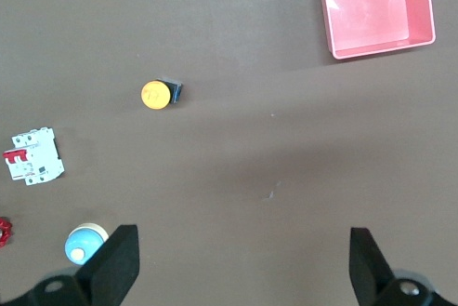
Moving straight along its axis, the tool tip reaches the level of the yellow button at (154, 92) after 33.2 cm.
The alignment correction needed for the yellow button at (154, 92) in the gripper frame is 14.5 cm left and 4.0 cm up.
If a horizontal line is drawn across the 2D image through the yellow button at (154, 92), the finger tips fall below it.
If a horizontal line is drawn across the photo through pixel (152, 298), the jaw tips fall above it.
